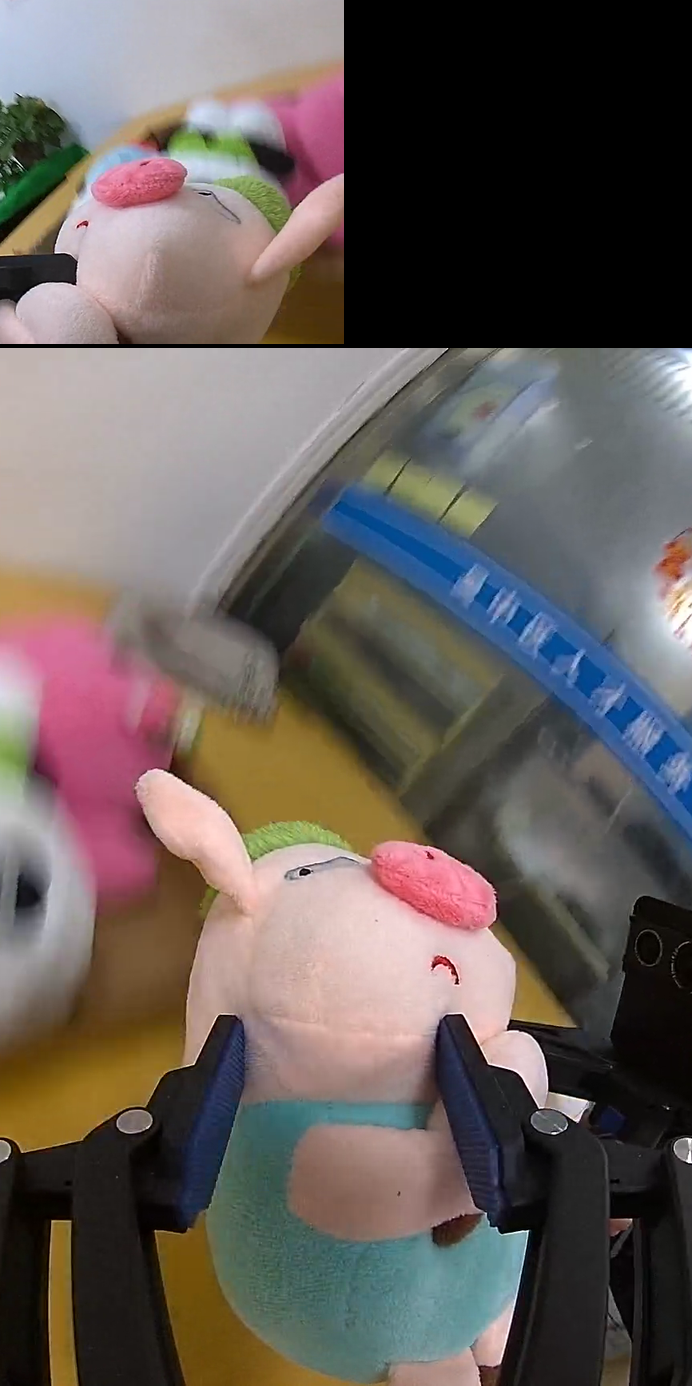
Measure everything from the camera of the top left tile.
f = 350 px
Calculate the distance from the green plant located at (20, 141) to the pig located at (162, 293). Answer in millimeters. -> Around 1464 mm.
So how far away from us is the green plant located at (20, 141) in this picture, in millimeters? -> About 1406 mm.
The pig located at (162, 293) — depth, in millimeters? -> It's roughly 101 mm from the lens.
From where the camera stands, is the surface at (142, 298) or the surface at (12, 186) closer? -> The surface at (142, 298), by the look of it.
hey which is further back, the surface at (61, 59) or the surface at (160, 308) -> The surface at (61, 59) lies farther out.
Looking at this photo, is the surface at (174, 80) or the surface at (145, 300) farther from where the picture was taken? -> It's the surface at (174, 80).
What's the depth of the surface at (38, 52) in this frame, in millimeters? -> 1348 mm.
